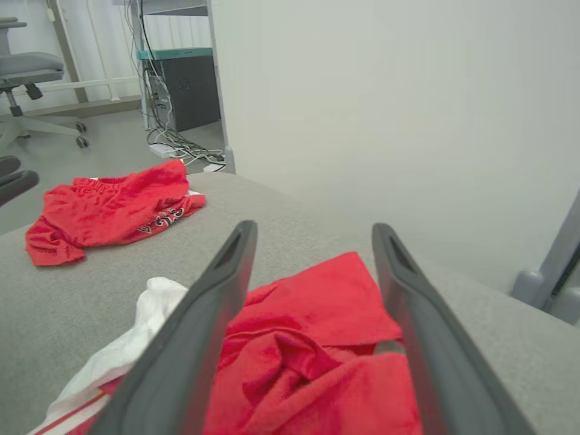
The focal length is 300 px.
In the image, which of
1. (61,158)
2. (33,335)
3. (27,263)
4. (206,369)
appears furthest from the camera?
(61,158)

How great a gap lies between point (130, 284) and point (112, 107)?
2.923 m

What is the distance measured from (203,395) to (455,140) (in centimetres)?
57.3

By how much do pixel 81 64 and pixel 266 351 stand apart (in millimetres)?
3189

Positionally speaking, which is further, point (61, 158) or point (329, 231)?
point (61, 158)

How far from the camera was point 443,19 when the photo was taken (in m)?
0.453

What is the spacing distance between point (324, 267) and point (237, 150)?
34.86 inches

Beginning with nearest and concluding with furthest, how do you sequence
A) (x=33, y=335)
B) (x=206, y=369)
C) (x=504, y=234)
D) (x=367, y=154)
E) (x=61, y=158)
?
(x=206, y=369) → (x=33, y=335) → (x=504, y=234) → (x=367, y=154) → (x=61, y=158)

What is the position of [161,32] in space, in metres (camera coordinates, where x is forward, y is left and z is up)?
(2.336, 0.991, 1.432)

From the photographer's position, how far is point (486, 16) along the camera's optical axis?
40.8 centimetres

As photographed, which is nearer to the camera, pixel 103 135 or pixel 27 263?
pixel 27 263

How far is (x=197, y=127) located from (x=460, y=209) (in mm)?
1966

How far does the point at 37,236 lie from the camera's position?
13.98 inches

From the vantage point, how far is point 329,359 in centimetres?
17.0

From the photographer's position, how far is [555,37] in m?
0.357

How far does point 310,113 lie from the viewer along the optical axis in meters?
0.752

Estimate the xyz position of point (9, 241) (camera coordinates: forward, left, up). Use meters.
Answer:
(0.412, 0.371, -0.032)

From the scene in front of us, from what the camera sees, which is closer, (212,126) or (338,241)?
(338,241)

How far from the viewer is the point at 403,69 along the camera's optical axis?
531mm

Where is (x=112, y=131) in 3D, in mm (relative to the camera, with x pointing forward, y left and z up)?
(2237, 1283, 626)

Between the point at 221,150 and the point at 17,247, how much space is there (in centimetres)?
138.0

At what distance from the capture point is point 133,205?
452 millimetres

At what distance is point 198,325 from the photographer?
0.069 meters
